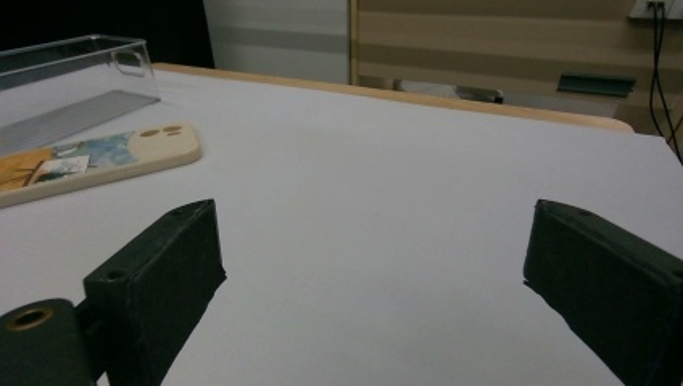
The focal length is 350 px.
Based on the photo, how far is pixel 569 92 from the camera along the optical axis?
4.109ft

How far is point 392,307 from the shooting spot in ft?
0.602

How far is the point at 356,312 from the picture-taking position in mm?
182

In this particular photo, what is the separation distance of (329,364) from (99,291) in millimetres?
124

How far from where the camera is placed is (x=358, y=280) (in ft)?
0.656

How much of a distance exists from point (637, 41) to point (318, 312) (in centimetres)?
142.1

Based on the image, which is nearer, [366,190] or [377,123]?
[366,190]

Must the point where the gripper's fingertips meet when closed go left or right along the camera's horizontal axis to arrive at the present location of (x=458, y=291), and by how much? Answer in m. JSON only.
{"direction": "right", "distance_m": 0.056}

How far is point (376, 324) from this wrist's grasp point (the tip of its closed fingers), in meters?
0.086

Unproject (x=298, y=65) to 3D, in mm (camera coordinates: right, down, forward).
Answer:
(-188, -591, 1600)

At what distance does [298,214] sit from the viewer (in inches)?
9.91

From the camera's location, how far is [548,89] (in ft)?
4.202

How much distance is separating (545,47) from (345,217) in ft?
4.288

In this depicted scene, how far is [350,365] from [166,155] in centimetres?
24.4

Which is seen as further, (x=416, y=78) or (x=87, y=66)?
(x=416, y=78)

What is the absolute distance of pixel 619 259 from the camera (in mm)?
68

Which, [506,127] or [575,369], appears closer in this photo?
[575,369]

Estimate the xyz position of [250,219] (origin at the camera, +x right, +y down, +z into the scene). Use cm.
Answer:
(-6.3, 1.8, 24.8)

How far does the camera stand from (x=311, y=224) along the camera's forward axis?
0.795 ft

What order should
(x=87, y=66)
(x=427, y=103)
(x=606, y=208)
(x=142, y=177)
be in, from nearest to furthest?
(x=606, y=208), (x=142, y=177), (x=87, y=66), (x=427, y=103)

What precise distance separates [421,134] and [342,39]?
126.0cm

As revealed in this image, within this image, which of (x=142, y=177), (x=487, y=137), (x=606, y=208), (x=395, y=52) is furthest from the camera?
(x=395, y=52)

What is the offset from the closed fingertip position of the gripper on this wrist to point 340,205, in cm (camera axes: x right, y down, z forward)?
(-0.8, 0.0, 14.7)

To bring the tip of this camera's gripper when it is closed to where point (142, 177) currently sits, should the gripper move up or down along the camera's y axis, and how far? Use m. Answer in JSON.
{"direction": "up", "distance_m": 0.022}

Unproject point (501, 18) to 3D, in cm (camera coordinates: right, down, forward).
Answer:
(56.7, -61.5, 121.4)

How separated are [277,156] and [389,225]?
13.7 cm

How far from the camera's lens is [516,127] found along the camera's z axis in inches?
14.21
